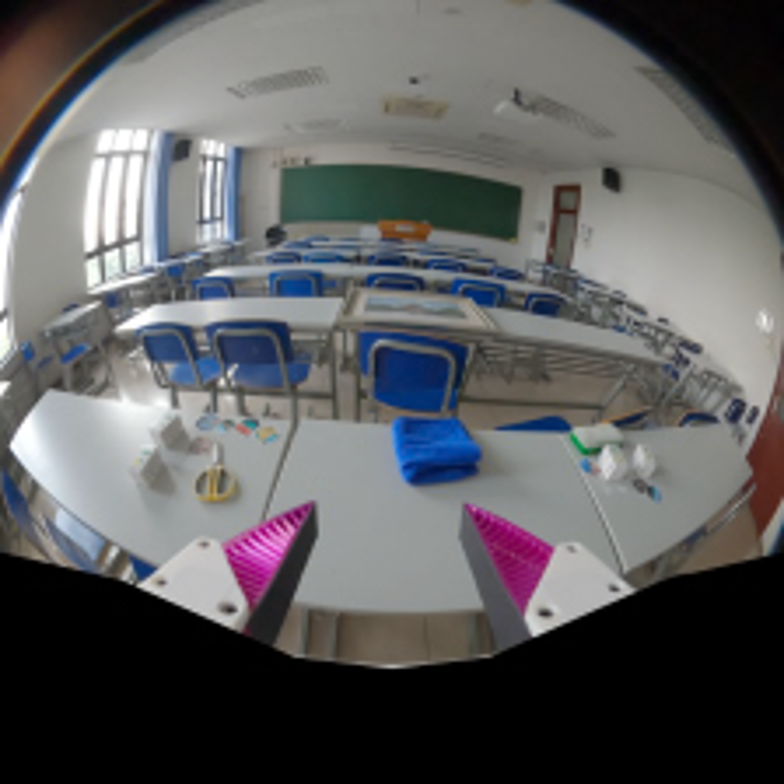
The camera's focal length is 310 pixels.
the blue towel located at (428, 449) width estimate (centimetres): 14.6
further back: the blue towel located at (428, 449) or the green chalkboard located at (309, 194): green chalkboard
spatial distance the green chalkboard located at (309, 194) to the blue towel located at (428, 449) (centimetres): 708.7
